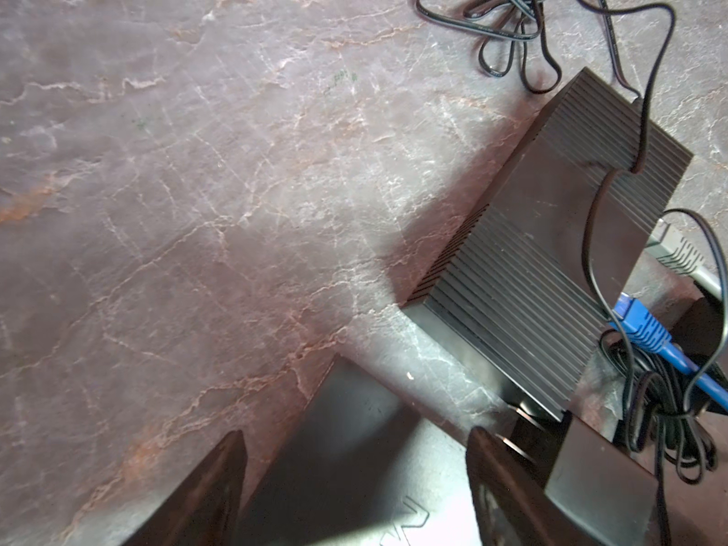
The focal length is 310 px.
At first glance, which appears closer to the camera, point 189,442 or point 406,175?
point 189,442

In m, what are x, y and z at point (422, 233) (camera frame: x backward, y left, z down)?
(-0.150, -0.028, -0.018)

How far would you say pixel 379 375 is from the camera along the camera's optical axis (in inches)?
5.38

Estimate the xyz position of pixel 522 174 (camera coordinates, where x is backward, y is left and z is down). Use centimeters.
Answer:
(-13.5, -6.8, -4.0)

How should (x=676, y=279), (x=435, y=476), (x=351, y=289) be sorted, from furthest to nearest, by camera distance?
(x=676, y=279) > (x=351, y=289) > (x=435, y=476)

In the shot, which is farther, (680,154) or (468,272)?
(680,154)

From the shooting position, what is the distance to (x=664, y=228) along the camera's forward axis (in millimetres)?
154

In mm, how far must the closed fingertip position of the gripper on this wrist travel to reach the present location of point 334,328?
50

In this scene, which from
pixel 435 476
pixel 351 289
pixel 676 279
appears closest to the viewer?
pixel 435 476

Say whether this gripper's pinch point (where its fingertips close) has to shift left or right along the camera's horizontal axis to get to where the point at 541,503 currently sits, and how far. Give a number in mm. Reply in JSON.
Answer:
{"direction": "right", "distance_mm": 41}

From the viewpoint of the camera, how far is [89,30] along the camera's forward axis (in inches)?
5.03

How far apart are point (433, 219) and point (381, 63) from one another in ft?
0.264

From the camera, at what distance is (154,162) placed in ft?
0.416

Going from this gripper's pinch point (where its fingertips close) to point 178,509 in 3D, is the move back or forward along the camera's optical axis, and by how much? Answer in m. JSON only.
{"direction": "back", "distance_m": 0.030}

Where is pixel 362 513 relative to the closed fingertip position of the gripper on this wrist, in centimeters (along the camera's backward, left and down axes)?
(-0.9, -0.3, 2.5)

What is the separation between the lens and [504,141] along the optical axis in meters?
0.169

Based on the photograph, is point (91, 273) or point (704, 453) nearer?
point (91, 273)

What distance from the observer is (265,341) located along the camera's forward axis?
0.419 feet

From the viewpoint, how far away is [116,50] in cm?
12.9

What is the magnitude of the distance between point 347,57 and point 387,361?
14.0cm

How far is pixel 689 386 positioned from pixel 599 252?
0.238ft

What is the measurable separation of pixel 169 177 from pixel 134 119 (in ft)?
0.091

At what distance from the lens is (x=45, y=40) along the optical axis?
0.123 metres

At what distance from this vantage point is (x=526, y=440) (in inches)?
5.43

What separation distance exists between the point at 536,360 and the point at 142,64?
7.94 inches

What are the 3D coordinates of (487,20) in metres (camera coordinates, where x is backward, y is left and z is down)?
(-0.178, -0.071, -0.136)

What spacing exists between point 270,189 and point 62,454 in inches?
4.72
